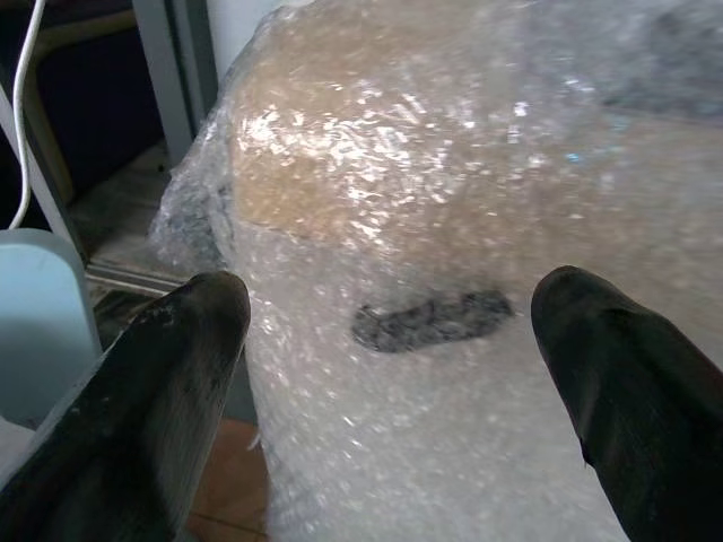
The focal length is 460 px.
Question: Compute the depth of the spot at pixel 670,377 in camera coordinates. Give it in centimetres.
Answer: Approx. 6.3 cm

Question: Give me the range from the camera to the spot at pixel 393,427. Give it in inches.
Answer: Approx. 7.1 in

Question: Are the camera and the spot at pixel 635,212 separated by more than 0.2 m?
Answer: No

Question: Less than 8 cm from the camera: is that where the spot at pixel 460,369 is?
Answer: No

